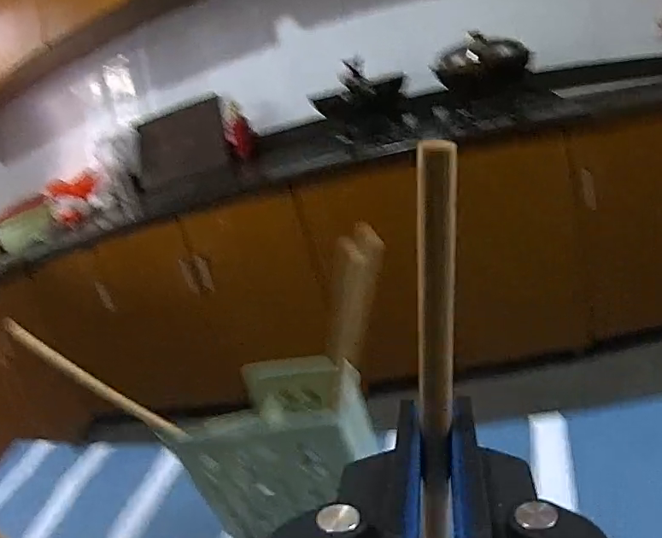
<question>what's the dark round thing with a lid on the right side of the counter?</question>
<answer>a lidded pan or wok</answer>
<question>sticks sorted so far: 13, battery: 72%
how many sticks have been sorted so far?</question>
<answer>13 sticks</answer>
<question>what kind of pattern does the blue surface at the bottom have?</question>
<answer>it has white stripes running across the blue.</answer>
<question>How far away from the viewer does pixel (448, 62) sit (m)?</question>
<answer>1.46</answer>
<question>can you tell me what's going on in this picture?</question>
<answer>a gripper is holding a wooden stick upright near a pale green container with more sticks in it, with a kitchen counter and wooden cabinets behind.</answer>
